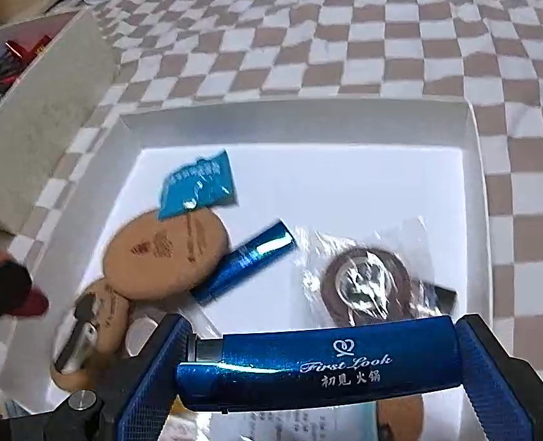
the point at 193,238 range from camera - 28 cm
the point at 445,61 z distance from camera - 34 cm
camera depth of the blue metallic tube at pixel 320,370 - 10 cm
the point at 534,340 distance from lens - 19 cm
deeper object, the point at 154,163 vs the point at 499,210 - the point at 154,163
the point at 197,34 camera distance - 48 cm
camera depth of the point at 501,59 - 32 cm
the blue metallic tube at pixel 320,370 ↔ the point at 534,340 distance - 18 cm
